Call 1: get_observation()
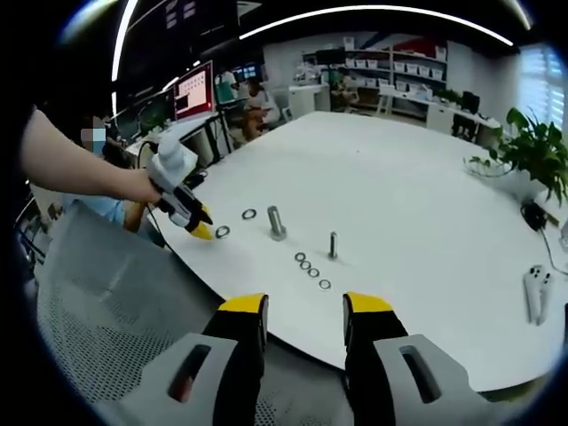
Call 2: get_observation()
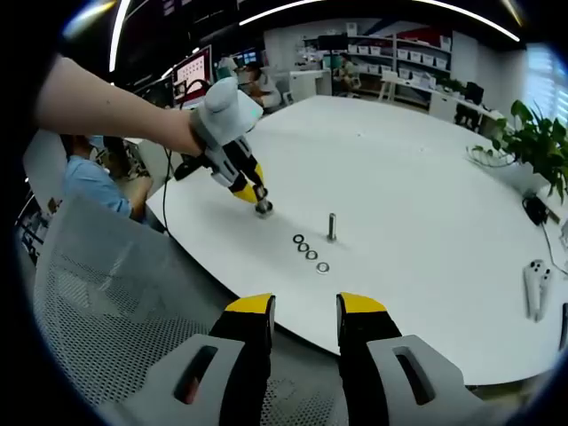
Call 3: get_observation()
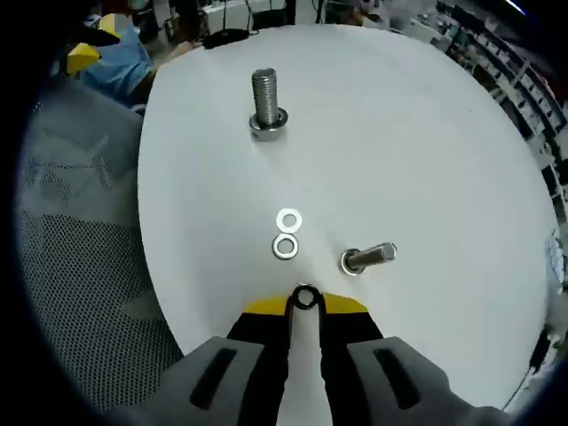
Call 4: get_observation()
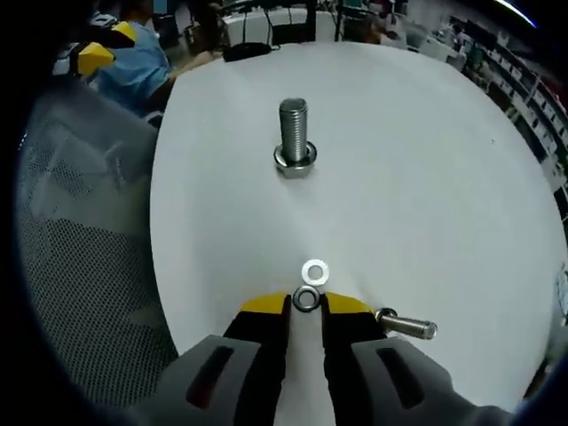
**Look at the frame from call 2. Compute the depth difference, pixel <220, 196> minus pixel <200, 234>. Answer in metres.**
about 0.08 m

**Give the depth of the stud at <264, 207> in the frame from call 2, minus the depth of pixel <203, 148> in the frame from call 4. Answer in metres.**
0.17 m

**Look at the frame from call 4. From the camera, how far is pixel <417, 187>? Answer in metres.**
about 0.16 m

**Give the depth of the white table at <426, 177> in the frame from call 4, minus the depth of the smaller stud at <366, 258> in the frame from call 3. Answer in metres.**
0.07 m

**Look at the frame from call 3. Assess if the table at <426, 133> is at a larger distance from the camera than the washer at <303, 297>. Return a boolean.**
true

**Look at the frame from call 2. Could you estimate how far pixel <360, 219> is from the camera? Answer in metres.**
about 0.33 m

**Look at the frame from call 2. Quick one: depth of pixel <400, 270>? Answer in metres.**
about 0.25 m

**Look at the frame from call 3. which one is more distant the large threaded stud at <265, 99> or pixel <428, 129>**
pixel <428, 129>

